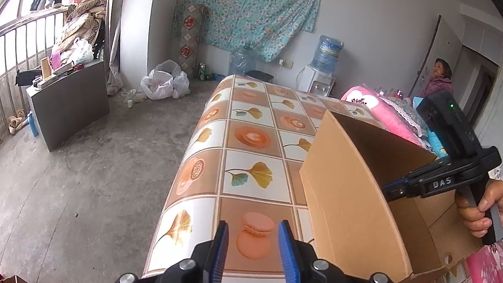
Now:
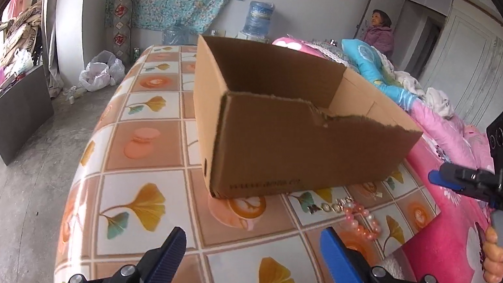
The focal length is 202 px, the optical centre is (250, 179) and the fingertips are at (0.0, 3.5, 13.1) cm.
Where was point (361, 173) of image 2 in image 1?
[430, 274]
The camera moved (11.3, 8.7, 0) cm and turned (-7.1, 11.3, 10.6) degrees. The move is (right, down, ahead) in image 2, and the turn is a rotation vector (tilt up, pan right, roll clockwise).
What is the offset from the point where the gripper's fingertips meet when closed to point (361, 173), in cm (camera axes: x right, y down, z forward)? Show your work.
Match in image 1: (430, 274)
Lens distortion: too large to triangulate
Estimated depth ≈ 25.8 cm
Right of the camera ≈ 15.9 cm
Down from the camera ≈ -0.9 cm
From the fingertips = (right, down, depth) - fingertips = (15.9, -0.9, 25.8) - (0.0, 3.5, 13.1) = (15.9, -4.4, 12.7) cm
Is that point where the fingertips would close? no
